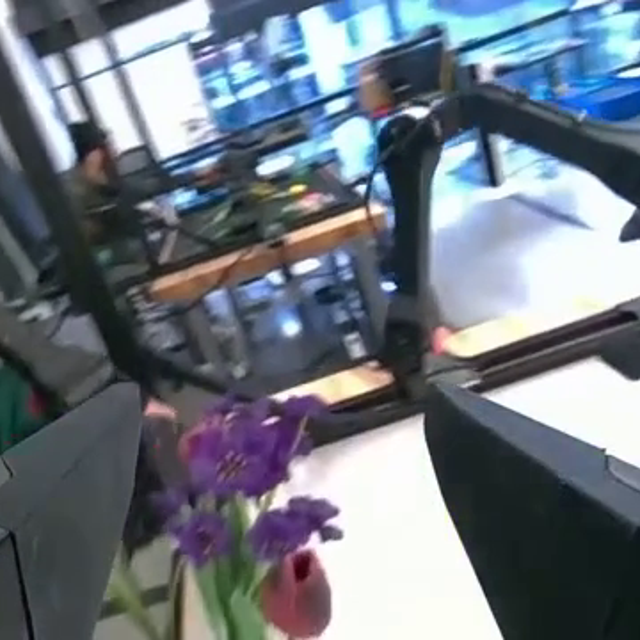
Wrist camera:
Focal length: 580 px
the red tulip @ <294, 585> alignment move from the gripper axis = 1.2 cm right / 15.3 cm down
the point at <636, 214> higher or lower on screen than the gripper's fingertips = higher
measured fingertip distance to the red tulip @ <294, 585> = 18.8 cm
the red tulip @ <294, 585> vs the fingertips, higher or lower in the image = lower
